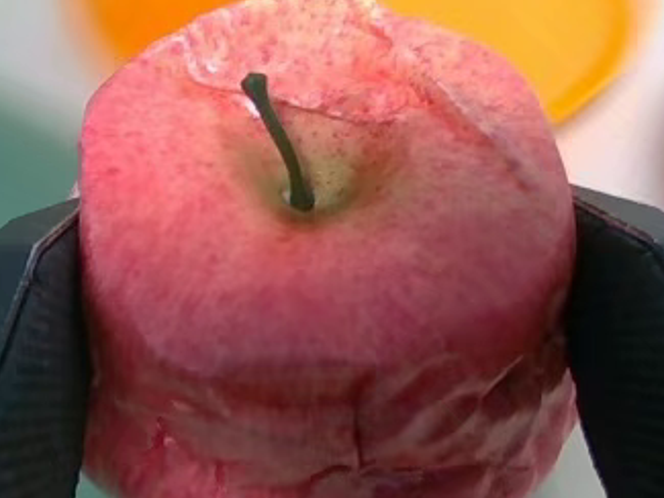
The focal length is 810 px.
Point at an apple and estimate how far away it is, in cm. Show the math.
Location: (329, 227)
Edge pixels: (82, 283), (571, 272)
Size in pixels = √((571 - 82)² + (283 - 272)²) = 489 px
True size ≈ 5.0 cm
Distance from the camera = focal length × true size / size in pixels = 810 × 5.0 / 489 = 8.3 cm
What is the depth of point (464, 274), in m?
0.077
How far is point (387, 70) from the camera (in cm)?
9.7
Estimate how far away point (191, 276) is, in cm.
7.8
